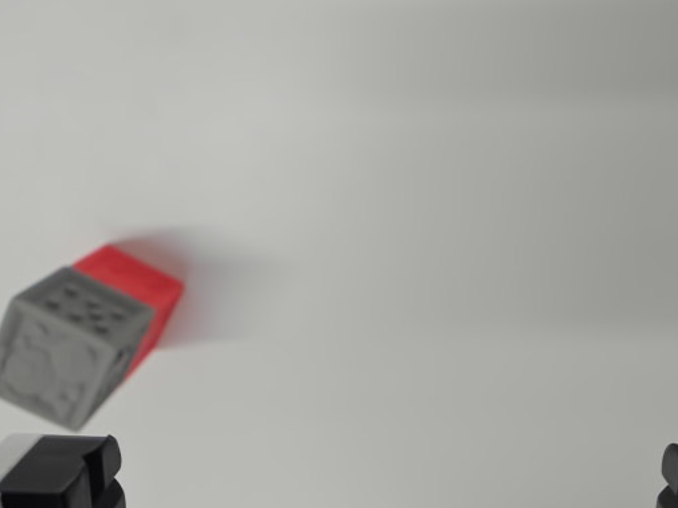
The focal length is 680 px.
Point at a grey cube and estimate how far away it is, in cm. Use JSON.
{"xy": [70, 333], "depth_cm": 33.4}
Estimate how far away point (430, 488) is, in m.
0.476
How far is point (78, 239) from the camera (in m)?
0.429
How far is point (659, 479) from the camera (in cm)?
46.9
